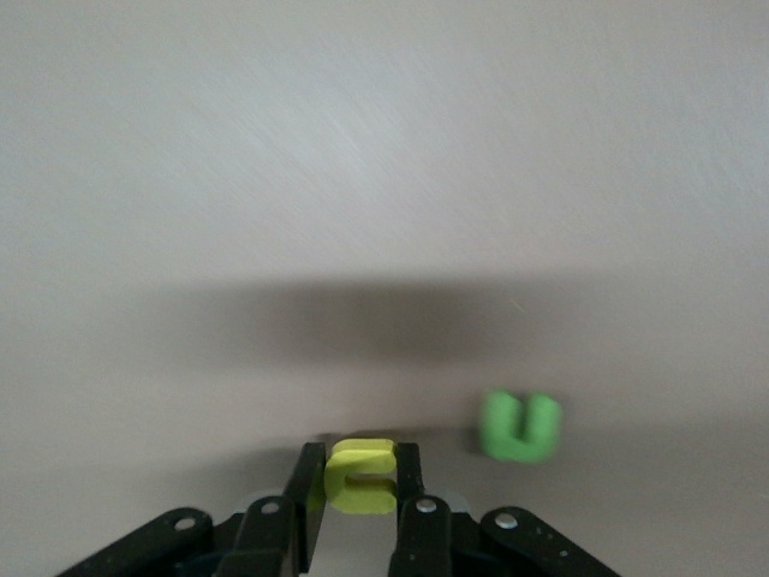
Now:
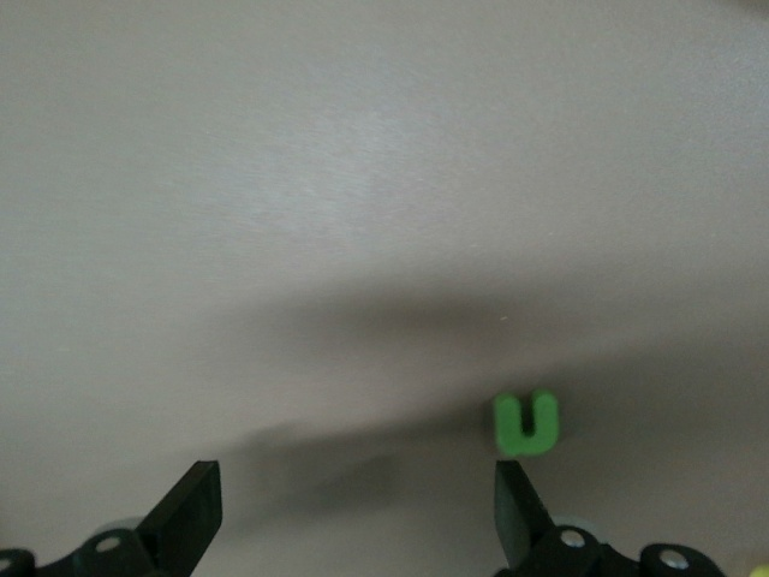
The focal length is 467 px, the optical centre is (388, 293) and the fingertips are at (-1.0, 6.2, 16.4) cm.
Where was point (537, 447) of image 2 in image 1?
[531, 456]
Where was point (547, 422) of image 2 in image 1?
[543, 428]
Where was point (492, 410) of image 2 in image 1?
[484, 406]
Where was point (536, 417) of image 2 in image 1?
[531, 420]
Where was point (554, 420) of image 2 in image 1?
[553, 427]
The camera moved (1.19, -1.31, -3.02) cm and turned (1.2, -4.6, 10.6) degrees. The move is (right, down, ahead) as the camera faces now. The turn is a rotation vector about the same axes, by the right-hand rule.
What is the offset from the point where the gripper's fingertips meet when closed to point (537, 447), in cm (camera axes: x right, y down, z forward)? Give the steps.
In image 1: (531, 456)
Lens distortion: small
With the camera's turn undone = (531, 456) rotated by (-1.2, 4.6, -10.6) degrees = (604, 438)
Parallax in x = 604 - 537 = 67 px
Pixels from centre = 604 - 388 = 216 px
Depth = (focal length * move right - pixels from centre * move ahead) / parallax = (467 * 1.19 - 216 * (-3.02)) / 67 = (555.73 - (-652.32)) / 67 = 1208.05 / 67 = 18.0 cm
Right of the camera = (x - centre x) * depth / focal length = (537 - 388) * 18.0 / 467 = 5.7 cm
Down from the camera = (y - centre y) * depth / focal length = (447 - 293) * 18.0 / 467 = 5.9 cm
Offset = (right, down, depth) - fingertips = (5.7, 5.9, 18.0) - (-1.0, 6.2, 16.4) = (6.7, -0.3, 1.6) cm
If I closed now, would that point be between the fingertips? no
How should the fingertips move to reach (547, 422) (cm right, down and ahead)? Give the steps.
In image 1: (543, 428)
Lens distortion: small
With the camera's turn undone = (543, 428) rotated by (-1.2, 4.6, -10.6) degrees = (611, 408)
Parallax in x = 611 - 547 = 64 px
Pixels from centre = 611 - 388 = 223 px
Depth = (focal length * move right - pixels from centre * move ahead) / parallax = (467 * 1.19 - 223 * (-3.02)) / 64 = (555.73 - (-673.46)) / 64 = 1229.19 / 64 = 19.2 cm
Right of the camera = (x - centre x) * depth / focal length = (547 - 388) * 19.2 / 467 = 6.5 cm
Down from the camera = (y - centre y) * depth / focal length = (422 - 293) * 19.2 / 467 = 5.3 cm
Offset = (right, down, depth) - fingertips = (6.5, 5.3, 19.2) - (-1.0, 6.2, 16.4) = (7.5, -0.9, 2.8) cm
If I closed now, would that point be between the fingertips? no
